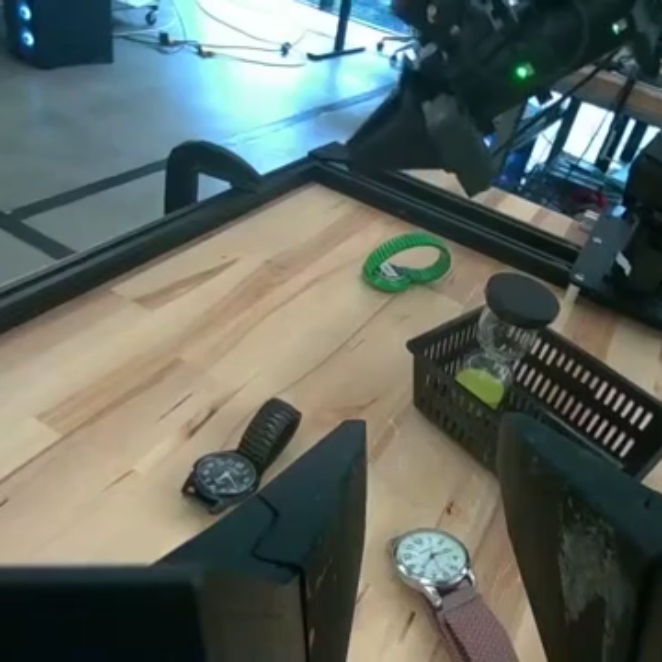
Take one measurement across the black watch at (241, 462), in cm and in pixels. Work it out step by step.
Real size ≈ 7.3 cm
Endpoints: (198, 499), (300, 414)
Size in pixels = √((300 − 198)² + (499 − 414)²) = 133 px
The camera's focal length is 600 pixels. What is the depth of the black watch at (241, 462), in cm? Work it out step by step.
Depth = focal length × real size / size in pixels = 600 × 7.3 / 133 = 32.9 cm
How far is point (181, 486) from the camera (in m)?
0.322
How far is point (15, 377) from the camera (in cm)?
35.6
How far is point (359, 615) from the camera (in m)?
0.288
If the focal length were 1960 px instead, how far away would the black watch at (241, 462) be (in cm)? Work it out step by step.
Depth = focal length × real size / size in pixels = 1960 × 7.3 / 133 = 107.6 cm
